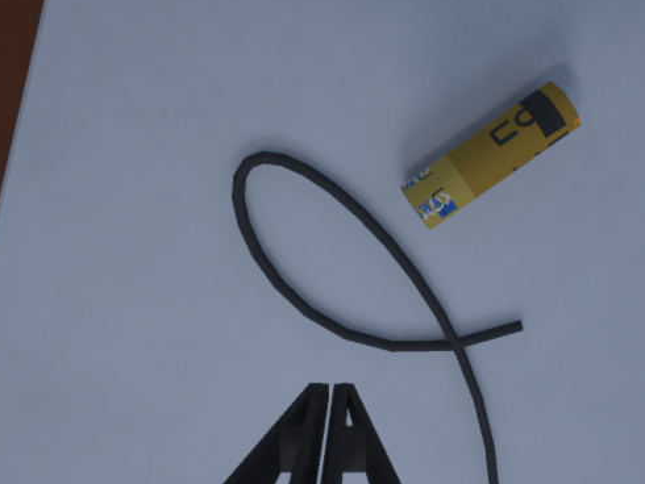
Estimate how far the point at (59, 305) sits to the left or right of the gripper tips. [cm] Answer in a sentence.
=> Lining my fingers up with the point at (59, 305) takes a sideways move of 11.9 centimeters to the left.
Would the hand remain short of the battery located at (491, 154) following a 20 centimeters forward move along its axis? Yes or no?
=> no
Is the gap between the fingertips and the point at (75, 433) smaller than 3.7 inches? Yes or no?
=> no
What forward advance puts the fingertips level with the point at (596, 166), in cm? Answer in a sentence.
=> Depth-wise, along the approach, the point at (596, 166) lies in front of the fingers by 12.5 centimeters.
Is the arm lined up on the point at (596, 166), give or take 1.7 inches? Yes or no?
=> no
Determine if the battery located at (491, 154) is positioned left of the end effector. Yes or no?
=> no
